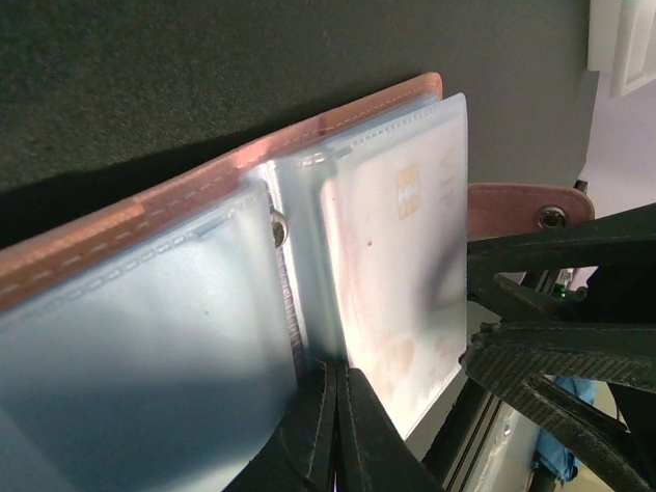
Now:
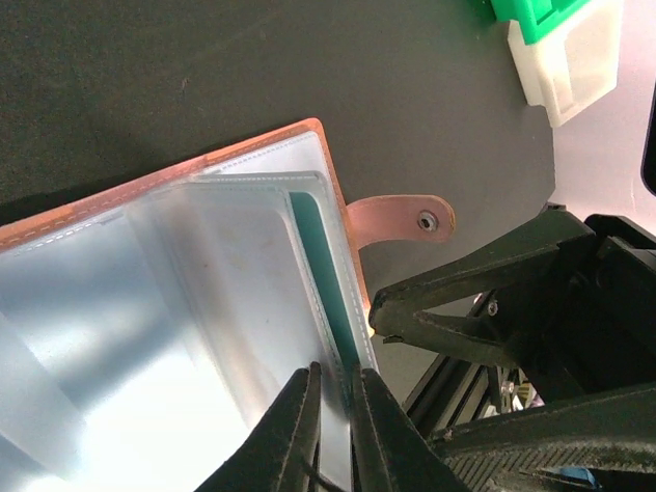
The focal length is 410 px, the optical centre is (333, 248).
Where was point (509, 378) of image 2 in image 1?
hidden
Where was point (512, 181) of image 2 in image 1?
[561, 155]
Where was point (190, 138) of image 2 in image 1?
[306, 84]
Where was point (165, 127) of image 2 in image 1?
[277, 62]
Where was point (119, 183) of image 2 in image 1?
[210, 156]
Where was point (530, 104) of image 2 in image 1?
[590, 68]
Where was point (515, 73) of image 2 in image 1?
[586, 29]
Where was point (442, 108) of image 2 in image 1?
[532, 66]
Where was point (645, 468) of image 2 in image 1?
out of view
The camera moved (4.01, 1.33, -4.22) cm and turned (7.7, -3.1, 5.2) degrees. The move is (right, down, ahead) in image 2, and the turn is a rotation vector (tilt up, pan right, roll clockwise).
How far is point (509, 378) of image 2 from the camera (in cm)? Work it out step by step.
Match in image 1: hidden, so can't triangulate
Depth by eye ≈ 37.1 cm
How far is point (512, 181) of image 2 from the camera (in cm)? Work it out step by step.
Match in image 1: (561, 155)
Lens distortion: small
With the camera's turn undone = (561, 155) rotated by (-7.7, 3.1, -5.2) degrees = (578, 188)
Disparity in x = 578 - 512 = 66 px
Pixels from centre = 578 - 333 = 245 px
Depth = (focal length * move right - pixels from centre * move ahead) / disparity = (410 * 4.01 - 245 * (-4.22)) / 66 = (1644.1 - (-1033.9)) / 66 = 2678 / 66 = 40.6 cm
